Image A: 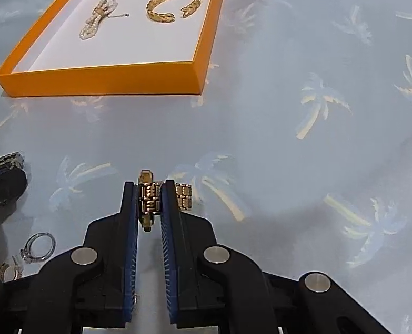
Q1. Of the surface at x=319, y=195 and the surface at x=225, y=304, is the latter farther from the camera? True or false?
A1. false

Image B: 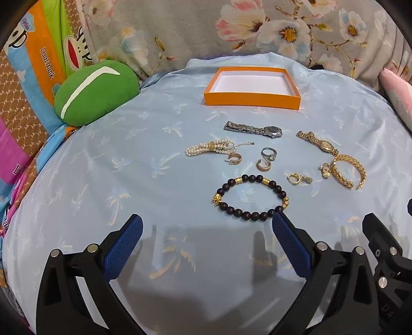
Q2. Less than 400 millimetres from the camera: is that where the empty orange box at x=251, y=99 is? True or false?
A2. true

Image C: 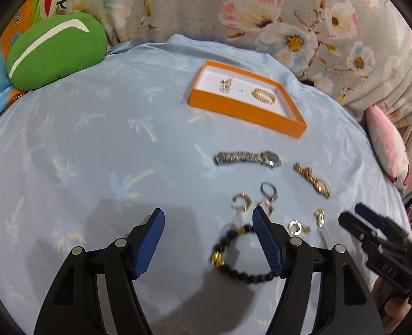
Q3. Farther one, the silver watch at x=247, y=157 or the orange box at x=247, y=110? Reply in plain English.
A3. Looks like the orange box.

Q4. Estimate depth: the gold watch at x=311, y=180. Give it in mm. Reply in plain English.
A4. Looks like 195 millimetres.

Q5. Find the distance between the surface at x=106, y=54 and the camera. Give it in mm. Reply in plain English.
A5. It's 375 millimetres away.

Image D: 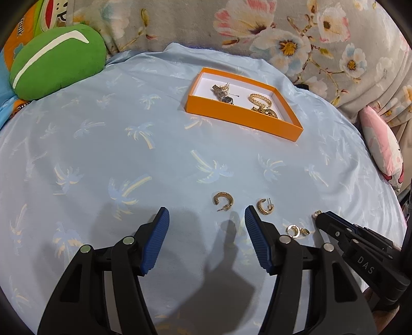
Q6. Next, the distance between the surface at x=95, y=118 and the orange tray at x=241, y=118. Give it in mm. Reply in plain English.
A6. Looks like 232 millimetres.

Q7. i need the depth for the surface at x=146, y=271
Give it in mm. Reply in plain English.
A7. Somewhere near 62 millimetres.

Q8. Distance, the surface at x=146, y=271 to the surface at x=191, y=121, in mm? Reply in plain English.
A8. 204 millimetres

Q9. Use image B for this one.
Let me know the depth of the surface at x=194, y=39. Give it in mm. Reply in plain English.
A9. Estimated at 431 millimetres.

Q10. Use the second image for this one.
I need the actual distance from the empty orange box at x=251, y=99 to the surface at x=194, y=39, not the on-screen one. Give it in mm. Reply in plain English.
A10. Roughly 374 millimetres.

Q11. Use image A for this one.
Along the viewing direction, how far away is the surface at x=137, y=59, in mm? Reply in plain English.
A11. Around 277 millimetres.

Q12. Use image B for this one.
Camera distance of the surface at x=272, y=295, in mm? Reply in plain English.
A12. The depth is 84 millimetres.

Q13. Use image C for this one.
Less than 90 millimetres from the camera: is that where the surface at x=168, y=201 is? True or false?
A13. false

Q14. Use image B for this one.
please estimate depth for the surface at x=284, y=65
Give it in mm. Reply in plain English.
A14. Depth: 399 millimetres.

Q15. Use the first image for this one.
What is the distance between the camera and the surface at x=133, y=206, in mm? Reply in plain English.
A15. It's 104 millimetres away.

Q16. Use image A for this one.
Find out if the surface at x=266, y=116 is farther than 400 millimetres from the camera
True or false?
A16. false

